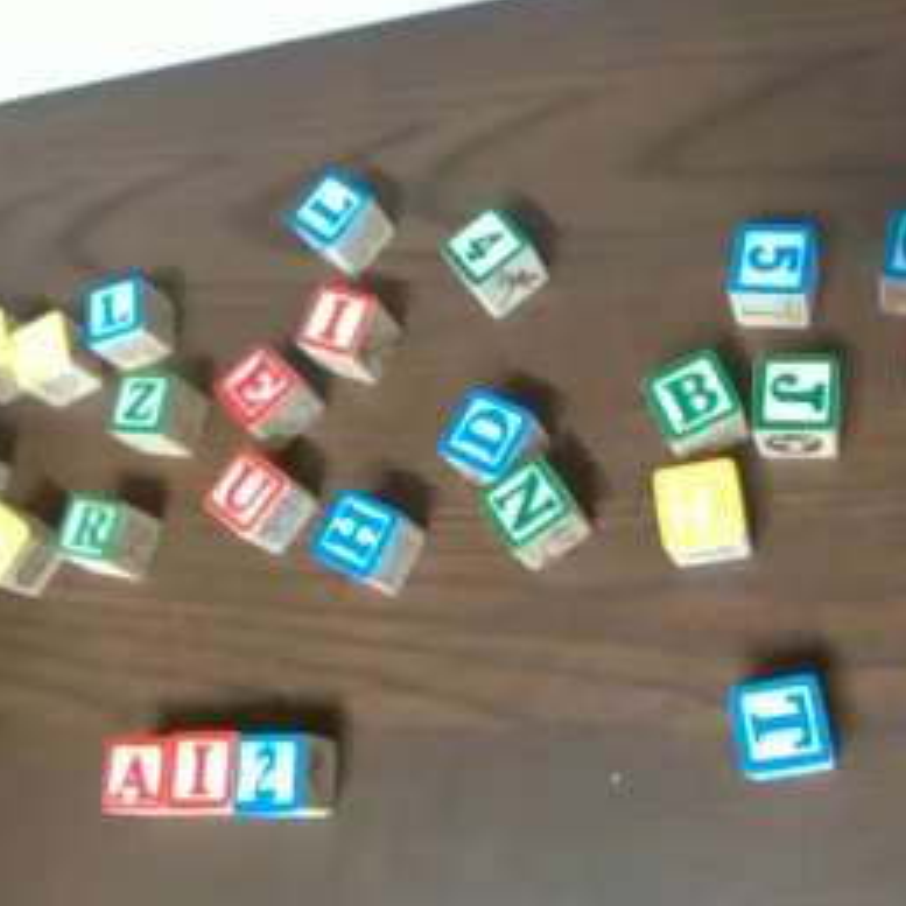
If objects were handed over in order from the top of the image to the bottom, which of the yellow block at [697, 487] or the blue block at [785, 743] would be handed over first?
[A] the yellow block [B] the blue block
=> A
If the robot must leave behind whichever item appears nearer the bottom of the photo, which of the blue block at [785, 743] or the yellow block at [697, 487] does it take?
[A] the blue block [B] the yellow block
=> B
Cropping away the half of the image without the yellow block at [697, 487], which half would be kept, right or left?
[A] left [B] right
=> B
